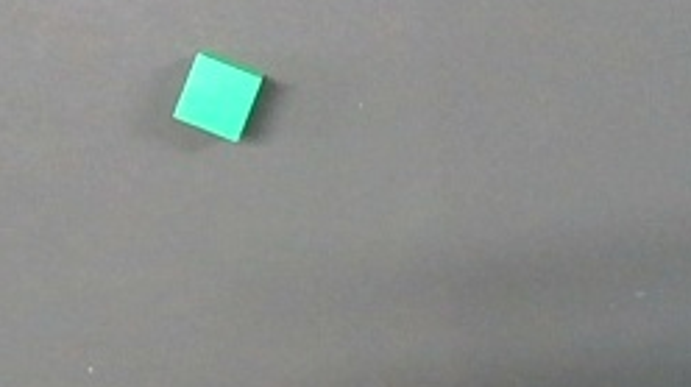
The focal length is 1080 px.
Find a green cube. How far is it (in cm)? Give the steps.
Pixel: (224, 96)
Opposite edges: (203, 133), (235, 61)
Size in pixels = sqrt((235 - 203)^2 + (133 - 61)^2) = 79 px
Actual size: about 3.9 cm
Depth = focal length * actual size / size in pixels = 1080 * 3.9 / 79 = 53.3 cm
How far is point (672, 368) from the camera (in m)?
0.599
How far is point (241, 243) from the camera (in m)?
0.593
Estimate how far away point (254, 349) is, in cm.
60.5
